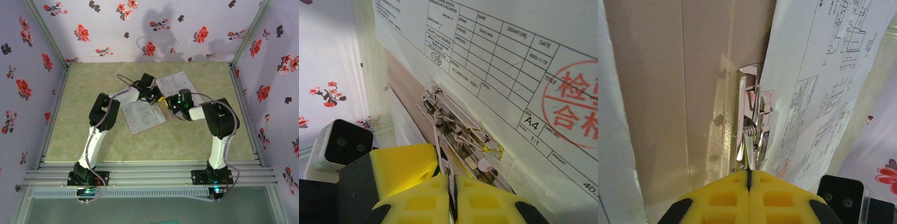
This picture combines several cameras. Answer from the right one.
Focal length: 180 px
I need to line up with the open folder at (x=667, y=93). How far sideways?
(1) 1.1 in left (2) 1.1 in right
(1)
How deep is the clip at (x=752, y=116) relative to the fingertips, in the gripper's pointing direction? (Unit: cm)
1.7 cm
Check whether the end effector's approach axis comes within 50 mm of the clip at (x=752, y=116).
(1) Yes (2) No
(1)
